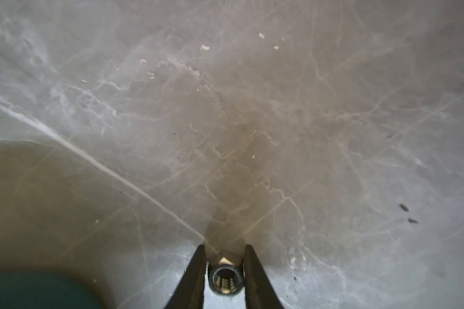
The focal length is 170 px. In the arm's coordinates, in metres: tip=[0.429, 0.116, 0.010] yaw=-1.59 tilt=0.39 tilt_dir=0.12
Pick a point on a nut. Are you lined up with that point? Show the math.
Nut: at (225, 278)
Where the gripper would land: (221, 248)
Gap right in the image ≈ 0.002 m
Gap up in the image ≈ -0.013 m
Image right, in the arm's axes = (cos(yaw), sin(yaw)) = (cos(-1.59), sin(-1.59)) = (-0.019, -1.000)
Image up, in the arm's axes = (-sin(yaw), cos(yaw)) = (1.000, -0.019)
Move = gap right × image right + gap up × image up = 0.002 × (-0.019, -1.000) + (-0.013) × (1.000, -0.019) = (-0.013, -0.002) m
Target = tip + move = (0.429, 0.116) + (-0.013, -0.002) = (0.416, 0.114) m
Length of the move = √((-0.013)² + (-0.002)²) = 0.013 m
Lined up (within 0.02 m)? 0.013 < 0.02, so yes
